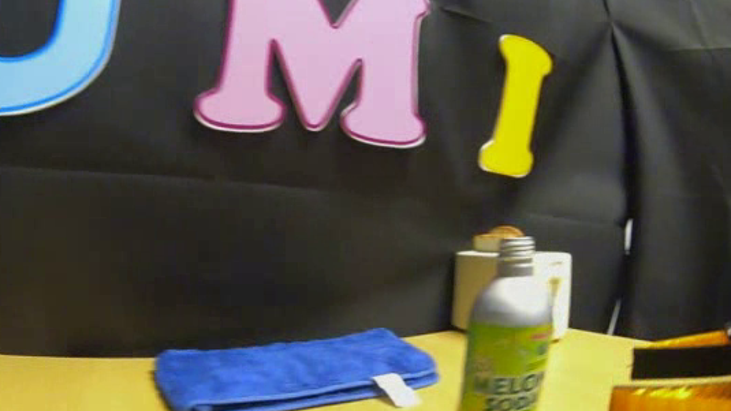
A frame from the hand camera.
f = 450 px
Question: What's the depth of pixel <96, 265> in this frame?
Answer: Roughly 48.7 centimetres.

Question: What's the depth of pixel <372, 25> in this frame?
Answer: Roughly 64.7 centimetres.

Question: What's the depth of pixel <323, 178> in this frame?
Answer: Roughly 64.7 centimetres.

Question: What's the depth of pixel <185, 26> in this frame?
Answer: Roughly 50.3 centimetres.

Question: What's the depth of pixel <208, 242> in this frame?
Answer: Roughly 56.7 centimetres.

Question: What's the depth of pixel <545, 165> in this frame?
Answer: Roughly 88.0 centimetres.

